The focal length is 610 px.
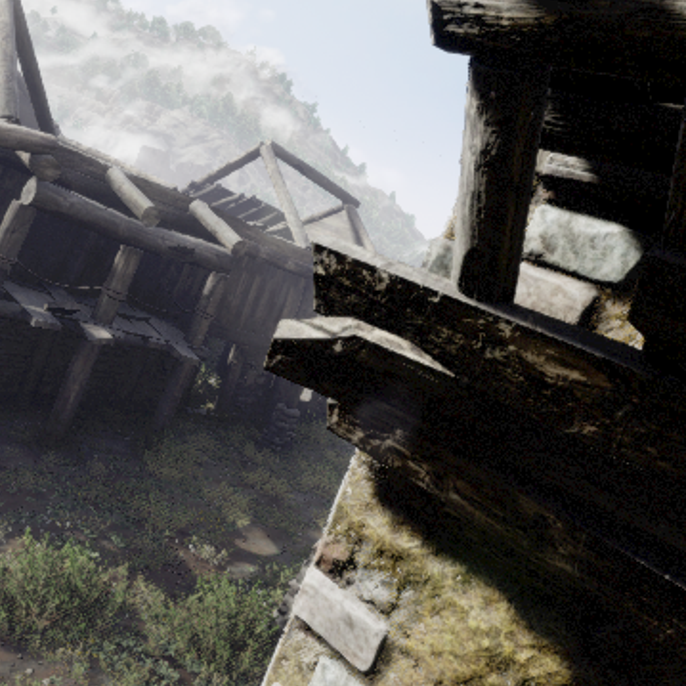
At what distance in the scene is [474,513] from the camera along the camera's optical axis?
354 centimetres

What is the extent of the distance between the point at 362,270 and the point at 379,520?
194 centimetres

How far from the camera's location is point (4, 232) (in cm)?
1062

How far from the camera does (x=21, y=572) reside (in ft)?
25.8

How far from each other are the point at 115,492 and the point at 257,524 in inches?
116

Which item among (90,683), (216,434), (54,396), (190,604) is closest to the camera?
(90,683)

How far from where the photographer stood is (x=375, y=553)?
13.9 feet

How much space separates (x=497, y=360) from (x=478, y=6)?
4.86 ft

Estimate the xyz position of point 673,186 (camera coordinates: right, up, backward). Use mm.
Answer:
(1104, 530, -2045)

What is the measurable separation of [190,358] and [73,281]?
3423 mm

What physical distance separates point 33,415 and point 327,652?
11.5 meters

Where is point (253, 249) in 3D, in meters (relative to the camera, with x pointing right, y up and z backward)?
(-2.55, 2.68, -17.04)

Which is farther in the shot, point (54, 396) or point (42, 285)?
point (54, 396)

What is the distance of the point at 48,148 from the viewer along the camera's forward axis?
10.8 meters

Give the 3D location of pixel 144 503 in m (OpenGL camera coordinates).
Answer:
(-3.68, -2.92, -11.39)

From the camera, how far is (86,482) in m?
11.8

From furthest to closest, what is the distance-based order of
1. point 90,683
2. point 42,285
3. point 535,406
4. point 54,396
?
point 54,396 → point 42,285 → point 90,683 → point 535,406

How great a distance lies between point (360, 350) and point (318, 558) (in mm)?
2054

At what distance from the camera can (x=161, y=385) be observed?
16.5 metres

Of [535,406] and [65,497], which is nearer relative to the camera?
[535,406]

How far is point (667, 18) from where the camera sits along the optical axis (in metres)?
1.67

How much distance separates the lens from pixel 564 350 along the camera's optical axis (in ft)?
8.43
